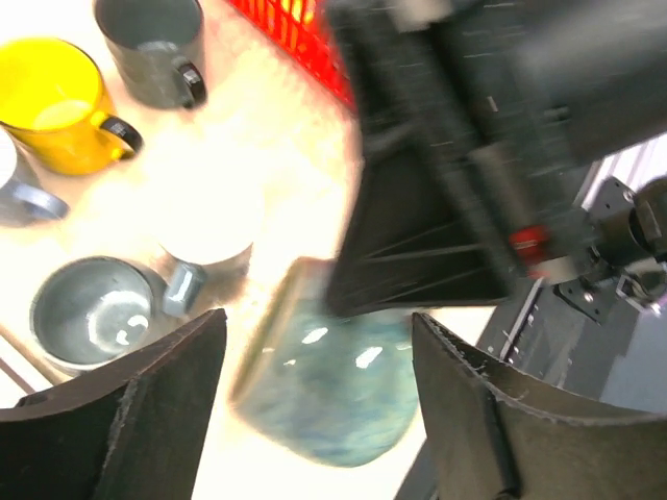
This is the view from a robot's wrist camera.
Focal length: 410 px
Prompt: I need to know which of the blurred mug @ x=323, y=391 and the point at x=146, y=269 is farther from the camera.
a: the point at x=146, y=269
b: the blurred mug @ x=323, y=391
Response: a

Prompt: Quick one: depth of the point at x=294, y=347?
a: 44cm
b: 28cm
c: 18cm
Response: c

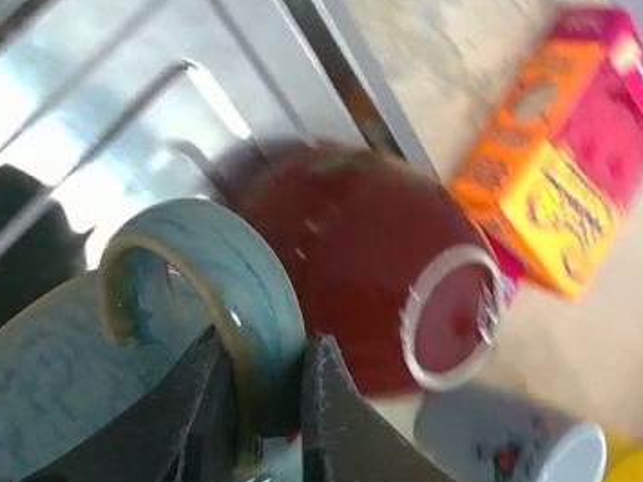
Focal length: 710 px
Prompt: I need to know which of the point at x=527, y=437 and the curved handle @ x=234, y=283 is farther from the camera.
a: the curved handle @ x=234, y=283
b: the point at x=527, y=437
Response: b

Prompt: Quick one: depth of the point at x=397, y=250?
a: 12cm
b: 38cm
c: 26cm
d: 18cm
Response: c

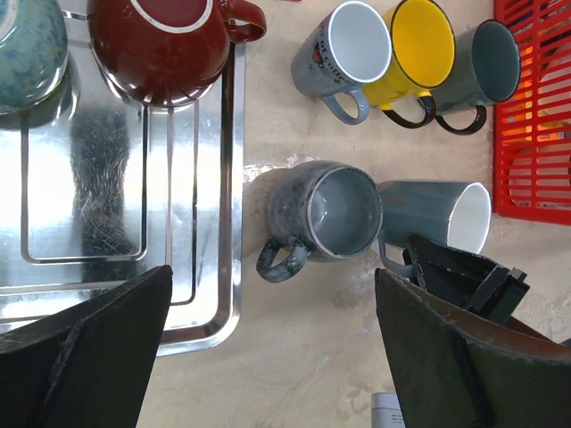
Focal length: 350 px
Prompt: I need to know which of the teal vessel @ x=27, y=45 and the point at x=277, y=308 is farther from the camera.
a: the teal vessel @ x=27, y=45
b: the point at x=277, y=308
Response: b

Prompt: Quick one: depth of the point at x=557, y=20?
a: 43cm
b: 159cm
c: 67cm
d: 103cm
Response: a

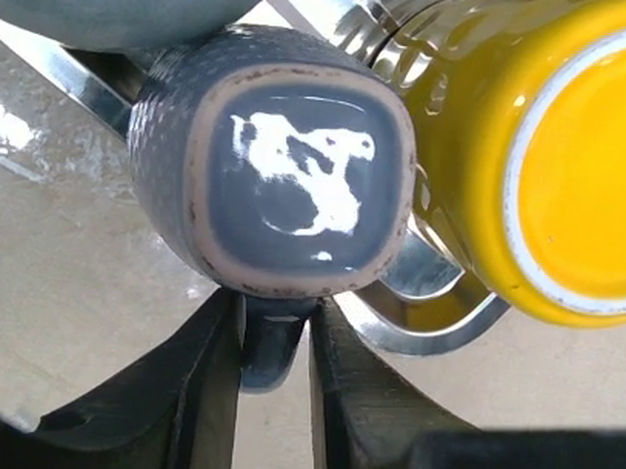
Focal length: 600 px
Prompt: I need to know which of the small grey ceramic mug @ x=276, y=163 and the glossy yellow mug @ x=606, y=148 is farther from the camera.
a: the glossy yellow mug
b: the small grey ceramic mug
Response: a

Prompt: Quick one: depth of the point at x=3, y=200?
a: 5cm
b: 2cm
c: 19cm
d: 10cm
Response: c

